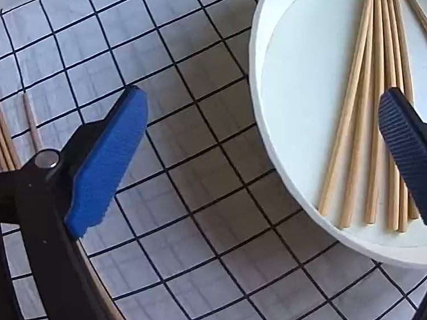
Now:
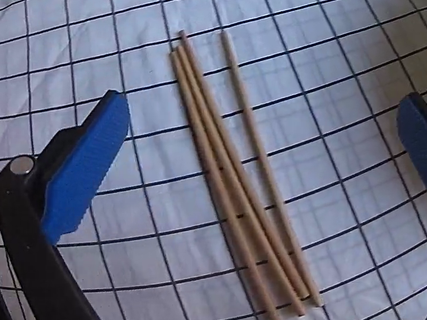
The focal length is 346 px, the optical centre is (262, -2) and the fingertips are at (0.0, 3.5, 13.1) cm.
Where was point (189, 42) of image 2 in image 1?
[0, 106]
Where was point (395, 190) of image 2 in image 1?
[197, 247]
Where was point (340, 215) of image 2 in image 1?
[142, 270]
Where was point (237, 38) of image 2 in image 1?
[36, 98]
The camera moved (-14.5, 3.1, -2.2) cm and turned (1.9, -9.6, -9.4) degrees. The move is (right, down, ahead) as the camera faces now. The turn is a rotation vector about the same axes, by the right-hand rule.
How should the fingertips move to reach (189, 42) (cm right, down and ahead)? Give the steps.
In image 1: (0, 106)
Lens distortion: too large to triangulate
Depth ~ 29.1 cm
Right of the camera ~ -6.3 cm
Down from the camera ~ 3.7 cm
From the fingertips = (right, down, depth) - fingertips = (-6.3, 3.7, 29.1) - (0.0, 3.5, 13.1) = (-6.3, 0.2, 16.0) cm
Between the fingers? no
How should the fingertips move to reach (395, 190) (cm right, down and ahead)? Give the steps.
In image 1: (197, 247)
Lens distortion: too large to triangulate
Depth ~ 22.3 cm
Right of the camera ~ 10.2 cm
Down from the camera ~ 14.8 cm
From the fingertips = (right, down, depth) - fingertips = (10.2, 14.8, 22.3) - (0.0, 3.5, 13.1) = (10.2, 11.3, 9.2) cm
Between the fingers? no
